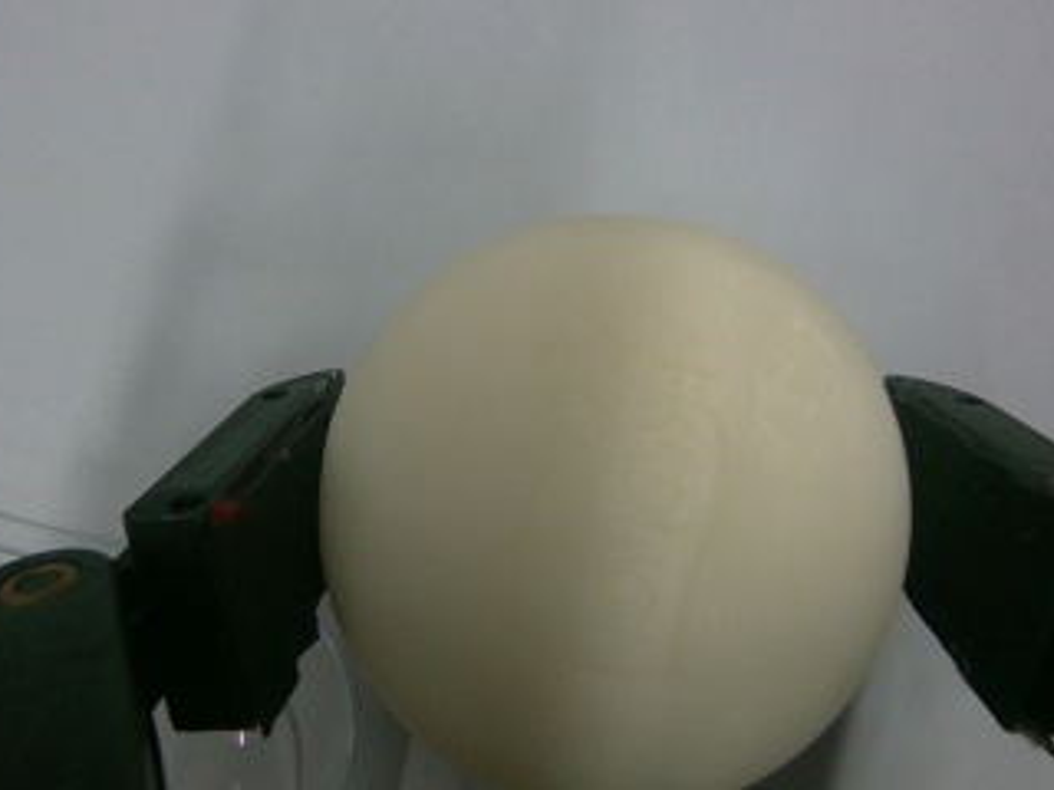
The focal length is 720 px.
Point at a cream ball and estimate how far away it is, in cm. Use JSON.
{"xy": [614, 482], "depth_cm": 6.5}
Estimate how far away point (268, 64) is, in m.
0.125
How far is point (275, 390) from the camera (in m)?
0.088
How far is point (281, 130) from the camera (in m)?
0.123
